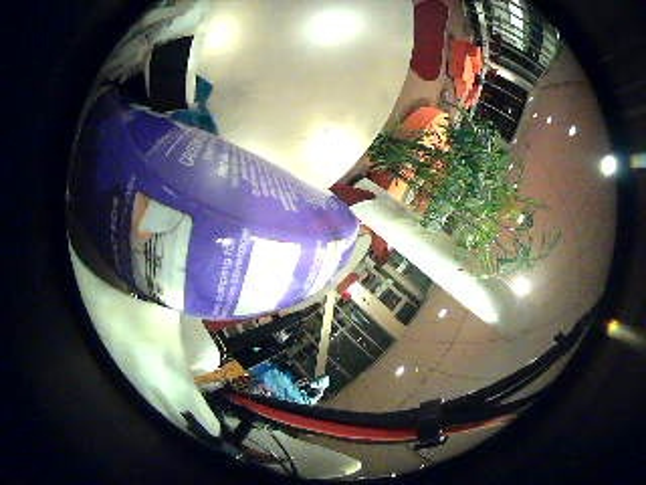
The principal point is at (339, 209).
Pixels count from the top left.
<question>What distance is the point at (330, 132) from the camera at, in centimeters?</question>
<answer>36.4 centimeters.</answer>
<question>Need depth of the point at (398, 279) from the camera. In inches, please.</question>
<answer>164.4 inches.</answer>
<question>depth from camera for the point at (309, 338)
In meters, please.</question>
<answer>3.722 meters.</answer>
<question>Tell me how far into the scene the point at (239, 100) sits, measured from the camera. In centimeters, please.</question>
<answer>18.6 centimeters.</answer>
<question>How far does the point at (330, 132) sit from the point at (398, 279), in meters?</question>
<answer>4.922 meters.</answer>
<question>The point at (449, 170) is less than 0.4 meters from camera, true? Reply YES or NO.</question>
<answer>NO.</answer>
